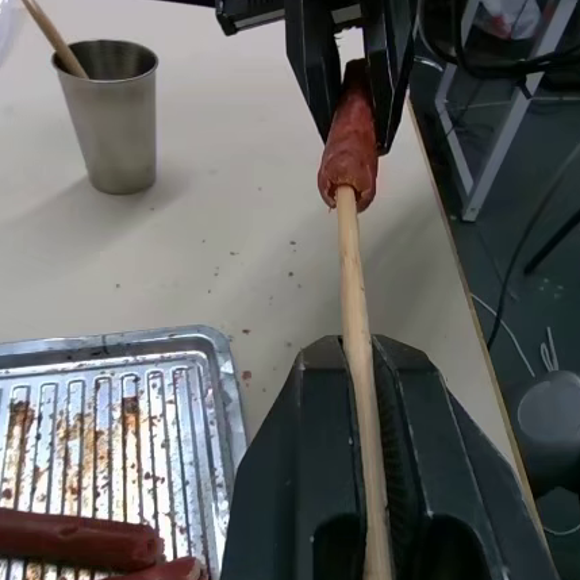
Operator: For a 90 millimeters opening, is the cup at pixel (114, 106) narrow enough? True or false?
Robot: true
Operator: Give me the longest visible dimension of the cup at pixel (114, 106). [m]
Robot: 0.096 meters
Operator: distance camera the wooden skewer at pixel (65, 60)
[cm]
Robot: 31.9 centimeters
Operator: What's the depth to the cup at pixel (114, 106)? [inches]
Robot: 12.3 inches
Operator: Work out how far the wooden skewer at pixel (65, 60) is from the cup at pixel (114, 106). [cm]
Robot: 4.5 centimeters
